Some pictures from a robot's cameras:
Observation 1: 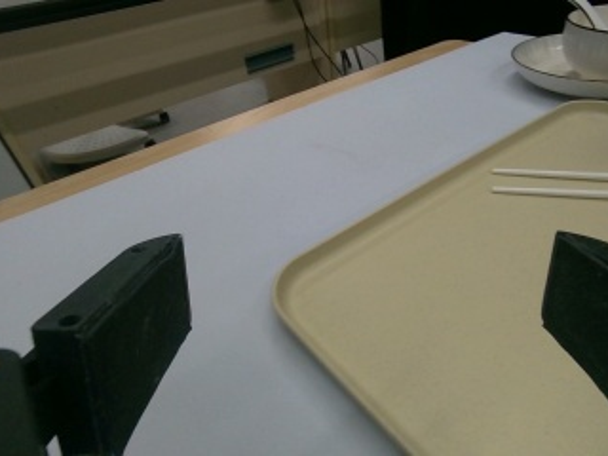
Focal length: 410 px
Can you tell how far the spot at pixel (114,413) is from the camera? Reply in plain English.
About 2.7 inches.
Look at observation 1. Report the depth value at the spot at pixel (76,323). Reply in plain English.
The spot at pixel (76,323) sits about 2.4 inches away.
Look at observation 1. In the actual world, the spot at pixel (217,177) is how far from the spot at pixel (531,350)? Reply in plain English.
About 11.3 inches, straight-line.
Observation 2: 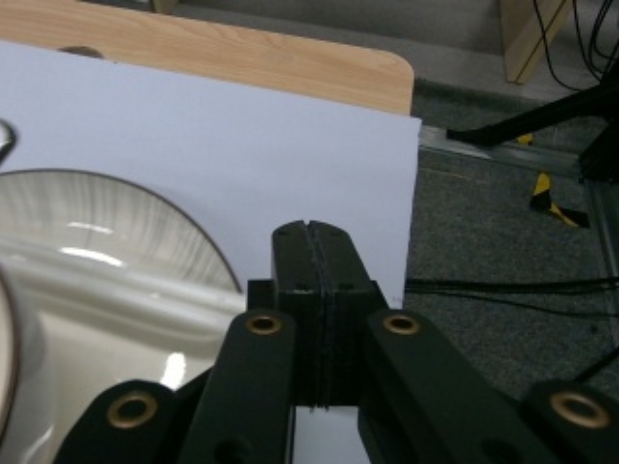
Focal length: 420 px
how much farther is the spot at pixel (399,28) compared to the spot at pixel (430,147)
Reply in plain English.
Depth difference is 10.9 inches.
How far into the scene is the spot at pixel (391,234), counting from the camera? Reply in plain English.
Close to 8.1 inches.
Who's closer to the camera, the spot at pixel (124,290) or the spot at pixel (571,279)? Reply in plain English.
The spot at pixel (124,290) is in front.
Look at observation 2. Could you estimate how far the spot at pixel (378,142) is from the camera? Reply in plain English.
Around 9.4 inches.
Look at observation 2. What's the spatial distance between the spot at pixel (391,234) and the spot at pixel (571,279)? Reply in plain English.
approx 35.3 inches
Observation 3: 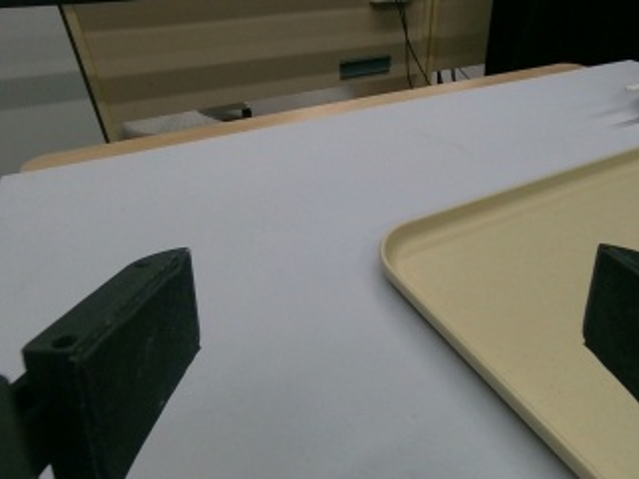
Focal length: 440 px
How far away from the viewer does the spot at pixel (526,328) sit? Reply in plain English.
That's 8.0 inches.
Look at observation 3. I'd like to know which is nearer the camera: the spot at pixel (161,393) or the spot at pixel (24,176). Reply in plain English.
The spot at pixel (161,393) is closest.
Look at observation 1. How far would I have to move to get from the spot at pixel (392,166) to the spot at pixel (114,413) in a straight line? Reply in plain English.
Roughly 12.6 inches in a straight line.
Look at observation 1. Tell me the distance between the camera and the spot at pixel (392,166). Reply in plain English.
Maybe 14.1 inches.
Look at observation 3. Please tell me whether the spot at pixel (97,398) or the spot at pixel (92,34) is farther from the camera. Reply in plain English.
It's the spot at pixel (92,34).
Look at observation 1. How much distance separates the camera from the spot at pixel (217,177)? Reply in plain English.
It's roughly 15.0 inches from the lens.
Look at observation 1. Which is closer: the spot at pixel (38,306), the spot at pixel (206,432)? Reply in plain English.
The spot at pixel (206,432) is nearer the lens.
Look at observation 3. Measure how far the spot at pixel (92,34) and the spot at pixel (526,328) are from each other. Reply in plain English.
It's about 52.6 inches.
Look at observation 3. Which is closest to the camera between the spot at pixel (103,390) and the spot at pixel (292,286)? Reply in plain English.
The spot at pixel (103,390) is nearer the lens.
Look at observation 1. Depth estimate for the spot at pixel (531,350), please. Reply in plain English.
7.8 inches or so.
